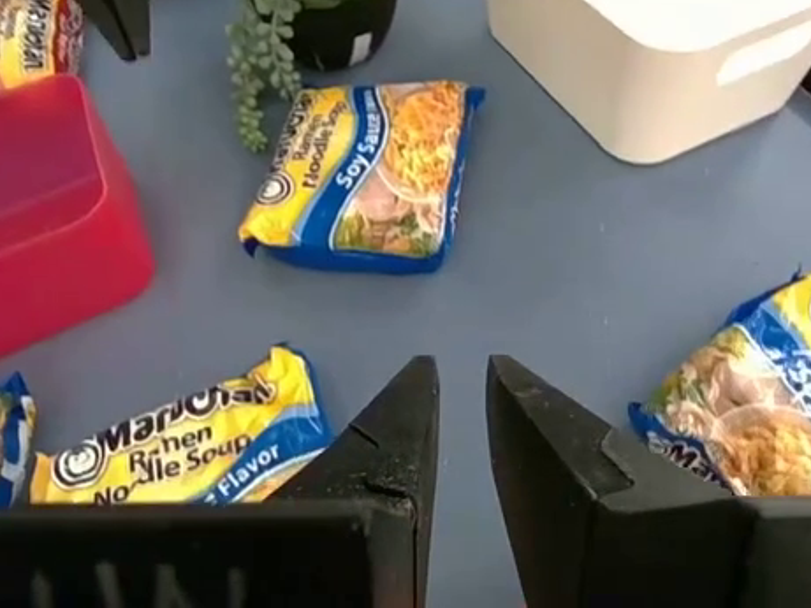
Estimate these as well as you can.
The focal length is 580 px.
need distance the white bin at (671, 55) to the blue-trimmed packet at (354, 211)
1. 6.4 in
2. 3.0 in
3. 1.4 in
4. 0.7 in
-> 1
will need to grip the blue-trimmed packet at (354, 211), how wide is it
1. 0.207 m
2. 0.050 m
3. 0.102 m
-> 3
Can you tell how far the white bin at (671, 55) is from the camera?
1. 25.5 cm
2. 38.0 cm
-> 1
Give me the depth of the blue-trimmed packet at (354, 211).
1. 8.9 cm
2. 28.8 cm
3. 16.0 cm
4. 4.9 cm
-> 2
